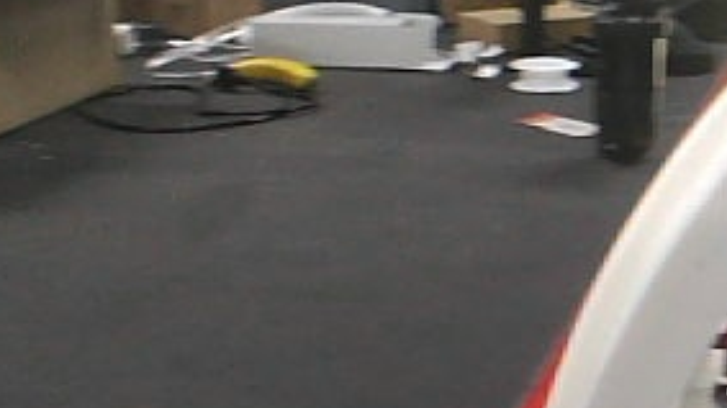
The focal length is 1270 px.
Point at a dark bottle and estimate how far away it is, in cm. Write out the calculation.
Position in the image: (633, 24)
Edge pixels: (597, 75), (664, 75)
Size in the image = 664 - 597 = 67 px
True size ≈ 7.9 cm
Distance = focal length * true size / size in the image = 1270 * 7.9 / 67 = 149.7 cm
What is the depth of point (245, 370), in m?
1.002
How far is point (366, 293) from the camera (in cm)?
116.2
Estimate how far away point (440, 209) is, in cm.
139.8
